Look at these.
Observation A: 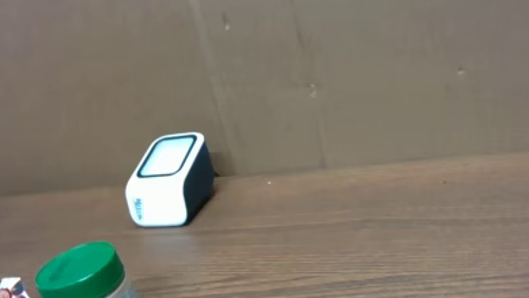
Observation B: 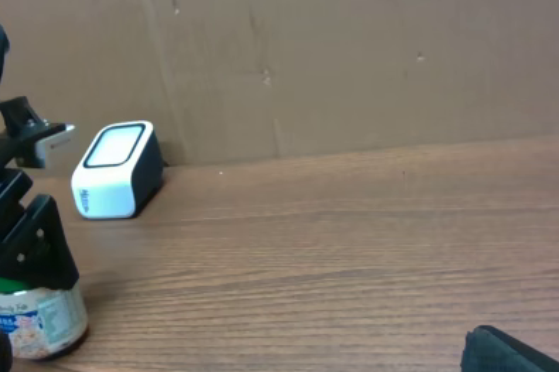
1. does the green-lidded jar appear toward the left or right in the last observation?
left
